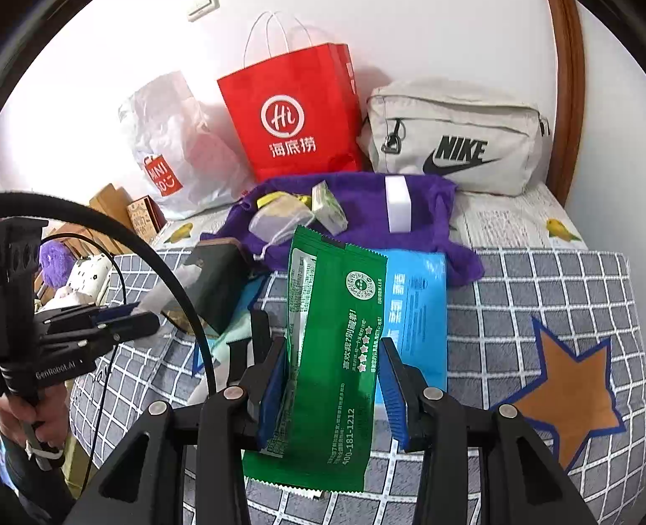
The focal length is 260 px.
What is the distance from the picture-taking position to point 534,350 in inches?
7.39

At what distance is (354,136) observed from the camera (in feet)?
1.441

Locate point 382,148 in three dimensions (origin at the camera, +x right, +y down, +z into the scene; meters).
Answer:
(0.100, -0.196, 0.404)

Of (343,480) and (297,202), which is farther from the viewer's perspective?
(297,202)

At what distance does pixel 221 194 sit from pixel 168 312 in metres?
0.319

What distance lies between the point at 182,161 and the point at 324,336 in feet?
1.576

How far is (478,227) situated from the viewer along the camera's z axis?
333mm

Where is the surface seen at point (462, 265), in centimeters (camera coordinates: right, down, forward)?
(16.2, 0.2, 26.9)

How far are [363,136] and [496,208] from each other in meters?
0.274

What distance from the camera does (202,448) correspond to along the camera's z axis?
0.049 metres

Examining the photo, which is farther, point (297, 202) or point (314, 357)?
point (297, 202)

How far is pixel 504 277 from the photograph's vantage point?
0.835ft

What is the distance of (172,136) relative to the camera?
1.299 ft

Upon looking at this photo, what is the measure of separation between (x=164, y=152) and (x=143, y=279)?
0.255 meters

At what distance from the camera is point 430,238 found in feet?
1.002

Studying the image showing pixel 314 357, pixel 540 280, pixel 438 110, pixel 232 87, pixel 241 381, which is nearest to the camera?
pixel 241 381

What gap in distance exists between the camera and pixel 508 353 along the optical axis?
0.648 feet
